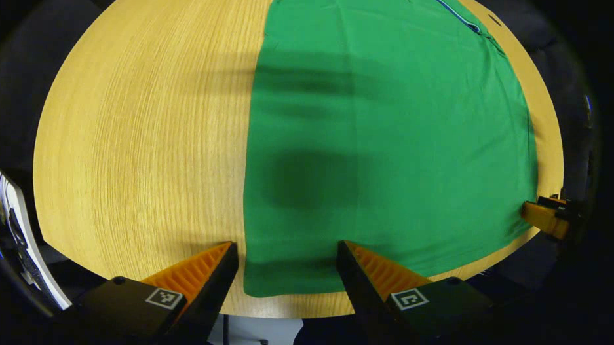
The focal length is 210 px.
[request] Distance of pixel (206, 260) from the lens?
A. 6.3 centimeters
B. 4.0 centimeters
C. 10.0 centimeters
[reply] C. 10.0 centimeters
[request] What distance separates the green shirt at (384, 135) from the camera?
A. 23.7 centimeters
B. 8.9 centimeters
C. 14.5 centimeters
D. 5.4 centimeters
[reply] C. 14.5 centimeters
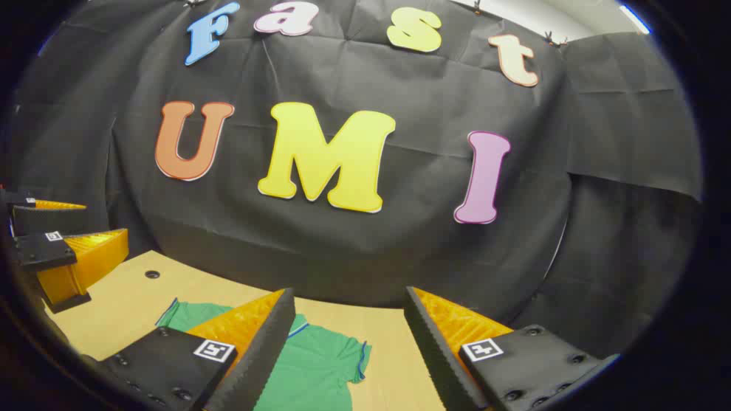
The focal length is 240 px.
[request] Distance of pixel (217, 287) from the lens?
A. 59.4 centimeters
B. 115.4 centimeters
[reply] A. 59.4 centimeters
[request] What distance separates pixel (449, 338) from the camera?
A. 14.8 centimeters
B. 2.3 centimeters
C. 4.3 centimeters
D. 8.0 centimeters
[reply] D. 8.0 centimeters
